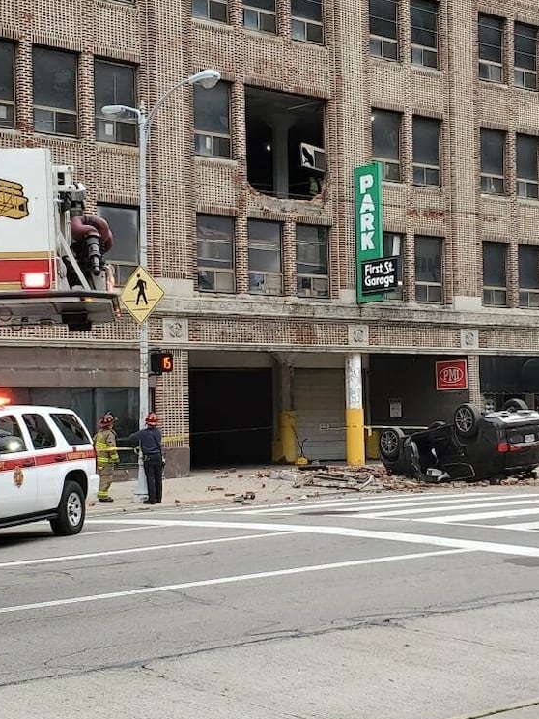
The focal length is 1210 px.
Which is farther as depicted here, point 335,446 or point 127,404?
point 335,446

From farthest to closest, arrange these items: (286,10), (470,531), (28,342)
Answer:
(286,10) → (28,342) → (470,531)

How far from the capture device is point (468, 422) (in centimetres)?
2488

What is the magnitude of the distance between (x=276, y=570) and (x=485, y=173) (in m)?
30.0

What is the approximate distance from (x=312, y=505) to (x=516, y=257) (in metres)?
21.1

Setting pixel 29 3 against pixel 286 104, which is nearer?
pixel 29 3

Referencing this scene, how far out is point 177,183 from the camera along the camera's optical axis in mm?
32205

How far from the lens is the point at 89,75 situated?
31.0m

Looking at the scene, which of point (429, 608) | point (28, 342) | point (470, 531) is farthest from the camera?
point (28, 342)

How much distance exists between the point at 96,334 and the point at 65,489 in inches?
542

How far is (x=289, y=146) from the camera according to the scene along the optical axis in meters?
39.8

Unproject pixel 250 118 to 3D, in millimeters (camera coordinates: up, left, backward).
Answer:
(7539, 587, -37777)

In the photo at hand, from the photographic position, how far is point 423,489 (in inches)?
995

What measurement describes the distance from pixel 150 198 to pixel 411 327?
10145 millimetres

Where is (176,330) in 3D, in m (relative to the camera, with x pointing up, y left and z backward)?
(0.76, 2.47, -32.07)

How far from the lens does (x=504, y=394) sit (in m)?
40.3

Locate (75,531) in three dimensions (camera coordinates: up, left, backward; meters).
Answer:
(-2.44, 2.76, -17.29)

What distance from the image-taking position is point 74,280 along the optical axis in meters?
13.8

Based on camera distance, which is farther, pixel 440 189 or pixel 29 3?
pixel 440 189

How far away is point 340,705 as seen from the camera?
22.7ft

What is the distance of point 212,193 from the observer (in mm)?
33117

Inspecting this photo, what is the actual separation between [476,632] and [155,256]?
23.5 meters

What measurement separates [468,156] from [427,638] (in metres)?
32.1
